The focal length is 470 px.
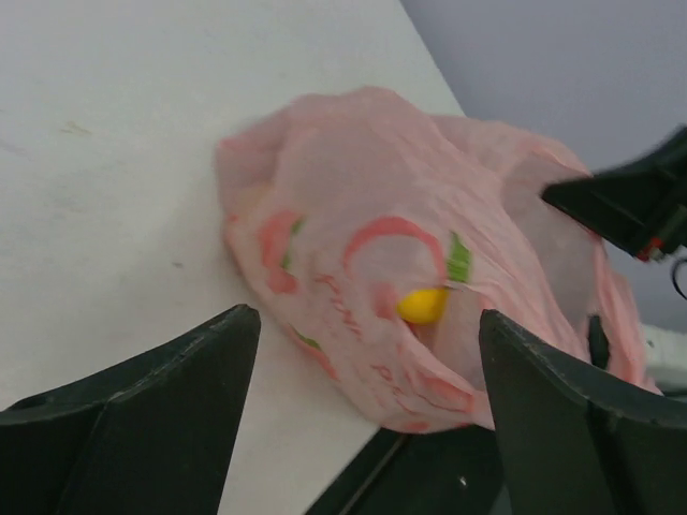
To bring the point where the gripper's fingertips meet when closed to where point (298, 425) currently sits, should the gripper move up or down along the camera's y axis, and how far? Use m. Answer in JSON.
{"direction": "down", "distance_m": 0.125}

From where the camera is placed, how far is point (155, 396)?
0.088 m

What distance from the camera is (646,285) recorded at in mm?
743

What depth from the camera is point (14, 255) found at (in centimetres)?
32.0

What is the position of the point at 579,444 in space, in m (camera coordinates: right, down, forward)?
(0.038, 0.030, 0.070)

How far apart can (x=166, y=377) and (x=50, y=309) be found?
278mm

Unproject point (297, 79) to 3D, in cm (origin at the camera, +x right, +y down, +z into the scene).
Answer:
(-5.2, -20.6, 54.6)

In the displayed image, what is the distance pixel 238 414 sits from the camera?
0.138 meters

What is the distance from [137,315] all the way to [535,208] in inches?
12.69

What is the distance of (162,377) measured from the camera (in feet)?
0.300

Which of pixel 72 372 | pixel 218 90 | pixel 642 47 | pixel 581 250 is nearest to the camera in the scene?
pixel 72 372

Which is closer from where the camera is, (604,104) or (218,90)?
(218,90)

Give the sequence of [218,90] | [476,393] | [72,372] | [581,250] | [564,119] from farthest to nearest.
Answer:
1. [564,119]
2. [218,90]
3. [581,250]
4. [72,372]
5. [476,393]

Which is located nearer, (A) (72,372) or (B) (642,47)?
(A) (72,372)

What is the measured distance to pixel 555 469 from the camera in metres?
0.080

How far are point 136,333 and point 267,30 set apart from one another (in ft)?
1.232

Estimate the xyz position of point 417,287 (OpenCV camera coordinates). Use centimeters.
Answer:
(4.0, 1.6, 24.8)

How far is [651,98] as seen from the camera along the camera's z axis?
64.4cm

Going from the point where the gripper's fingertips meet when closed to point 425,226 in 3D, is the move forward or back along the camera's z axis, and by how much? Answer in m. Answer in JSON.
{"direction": "forward", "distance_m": 0.100}

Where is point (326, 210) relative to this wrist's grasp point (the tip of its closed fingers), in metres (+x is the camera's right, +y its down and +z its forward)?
(-0.017, -0.047, 0.138)

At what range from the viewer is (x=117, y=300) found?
1.141 ft

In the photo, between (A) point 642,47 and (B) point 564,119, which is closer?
(A) point 642,47

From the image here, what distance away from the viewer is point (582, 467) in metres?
0.069

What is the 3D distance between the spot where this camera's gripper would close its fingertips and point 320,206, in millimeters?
153

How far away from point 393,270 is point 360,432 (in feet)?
0.778

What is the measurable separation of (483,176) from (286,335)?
9.00 inches

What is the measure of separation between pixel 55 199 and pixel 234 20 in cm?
28.8
